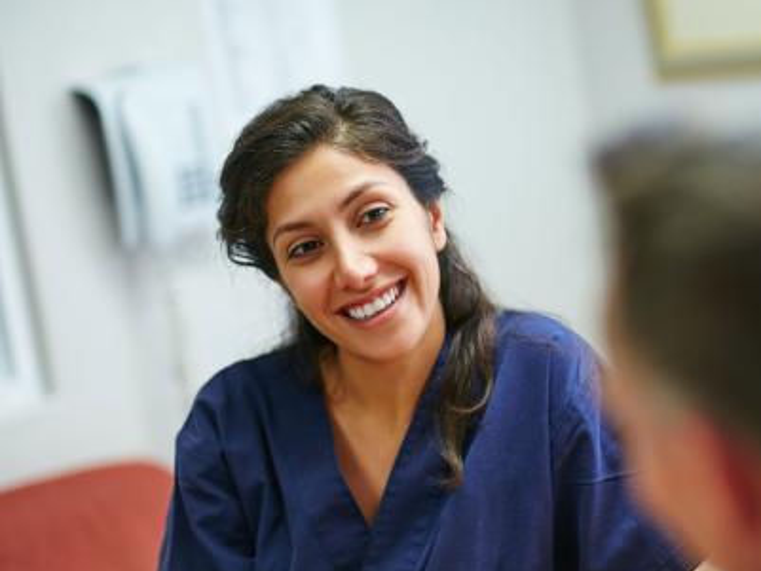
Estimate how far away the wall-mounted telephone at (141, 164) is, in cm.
218.4
